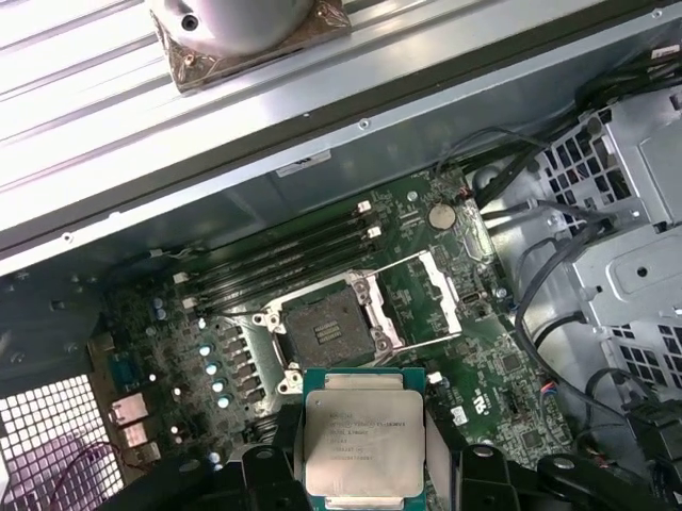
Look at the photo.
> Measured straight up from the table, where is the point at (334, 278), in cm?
1.8 cm
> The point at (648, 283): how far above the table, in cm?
9.7 cm
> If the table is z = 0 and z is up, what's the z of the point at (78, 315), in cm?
8.4 cm
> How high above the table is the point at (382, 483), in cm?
18.8 cm
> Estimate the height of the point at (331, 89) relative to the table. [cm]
0.0 cm
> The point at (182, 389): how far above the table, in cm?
1.8 cm
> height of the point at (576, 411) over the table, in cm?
0.0 cm
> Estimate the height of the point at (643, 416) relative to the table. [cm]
7.6 cm
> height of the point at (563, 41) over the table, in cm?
16.8 cm
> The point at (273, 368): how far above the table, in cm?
1.7 cm
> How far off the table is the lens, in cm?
34.4 cm
